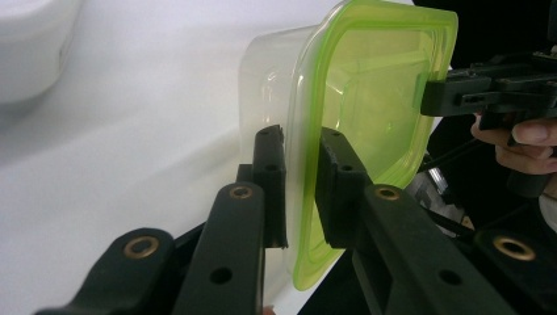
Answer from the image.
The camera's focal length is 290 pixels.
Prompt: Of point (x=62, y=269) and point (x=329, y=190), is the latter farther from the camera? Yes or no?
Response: no

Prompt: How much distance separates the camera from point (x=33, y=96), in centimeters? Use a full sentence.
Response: The picture puts point (x=33, y=96) at a depth of 12.7cm.

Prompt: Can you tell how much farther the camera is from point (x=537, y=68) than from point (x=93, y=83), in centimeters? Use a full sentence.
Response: Along the optical axis, point (x=537, y=68) is offset behind point (x=93, y=83) by 6.1cm.

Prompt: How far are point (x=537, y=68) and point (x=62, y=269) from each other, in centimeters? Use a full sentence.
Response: A straight line from point (x=537, y=68) to point (x=62, y=269) would be 31.2cm long.

